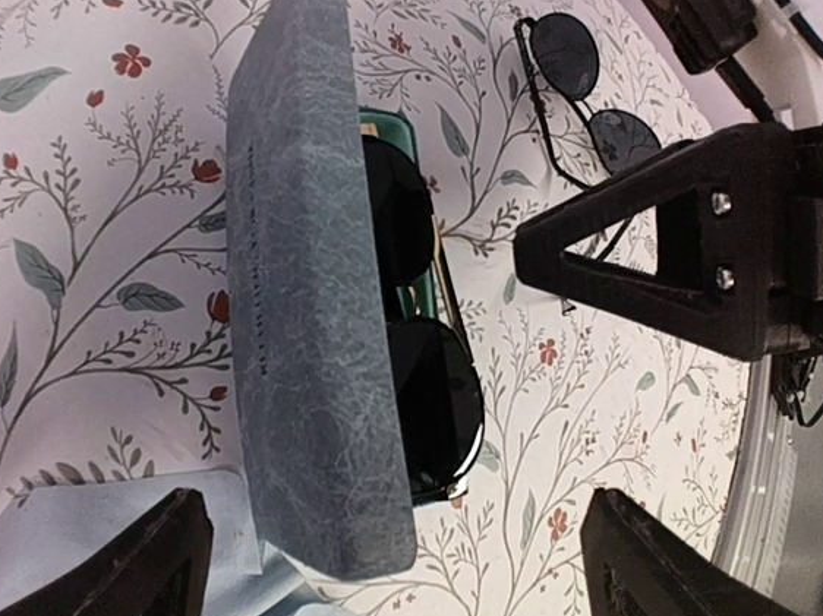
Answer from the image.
Estimate the sideways and vertical offset of the floral table cover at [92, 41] from the gripper's line of sight. (in centimetres) Left by 12.6 cm, then up by 10.0 cm.
How far should the end effector advance along its axis to be level with the floral table cover? (in centimetres) Around 12.8 cm.
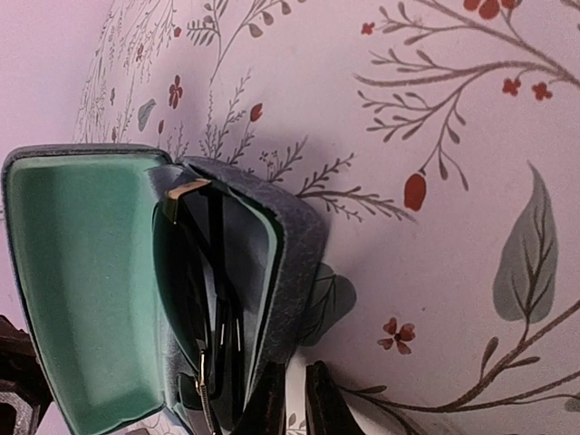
Estimate the sideways and vertical offset of the case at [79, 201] from the gripper's line of sight. (in centimetres) Left by 7.2 cm, then up by 5.5 cm.
How far should the end effector advance along its axis to be level with the case? (in centimetres) Around 1.8 cm.
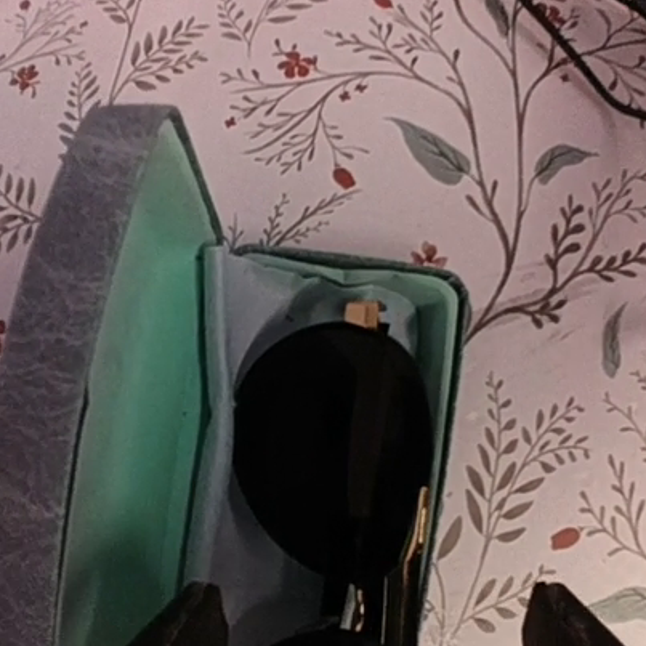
Estimate the sideways and vertical offset of the case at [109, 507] from the gripper's line of sight. (in centimetres) Left by 4.6 cm, then up by 2.4 cm.
How far should the end effector advance along its axis to be level with the floral table cover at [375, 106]? (in centimetres) Around 12.9 cm.
